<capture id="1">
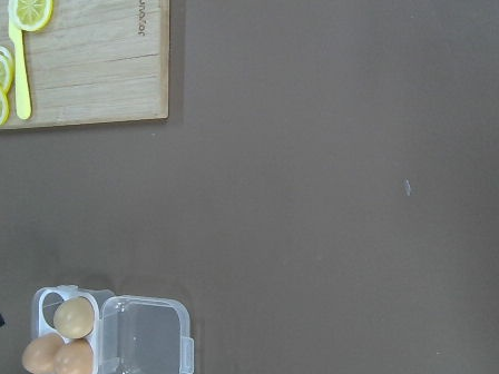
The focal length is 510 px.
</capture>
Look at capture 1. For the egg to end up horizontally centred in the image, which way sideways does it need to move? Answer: Right.
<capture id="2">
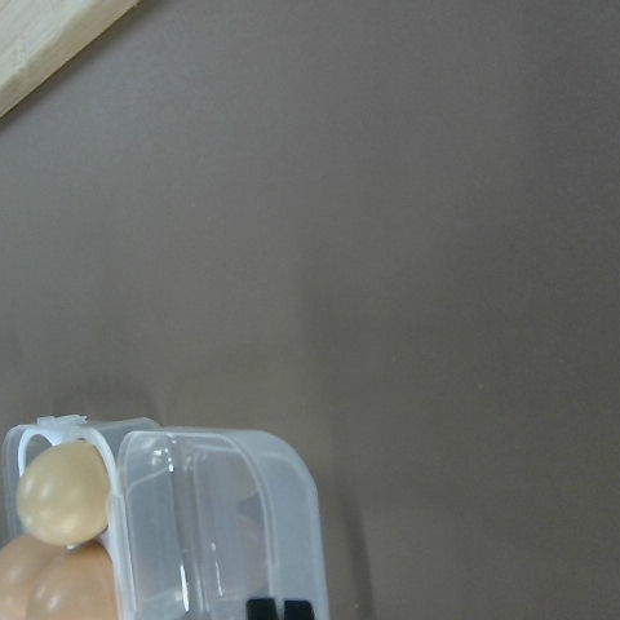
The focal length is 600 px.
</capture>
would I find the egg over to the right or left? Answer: Left.
